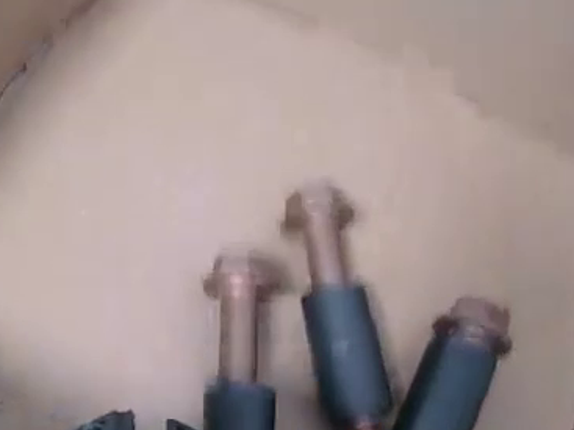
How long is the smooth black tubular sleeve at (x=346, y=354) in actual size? 35 mm.
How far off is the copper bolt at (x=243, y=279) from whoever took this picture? 190 mm.
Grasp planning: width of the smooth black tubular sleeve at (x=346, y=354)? 18 mm.
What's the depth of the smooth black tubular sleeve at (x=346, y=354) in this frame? 178 mm.
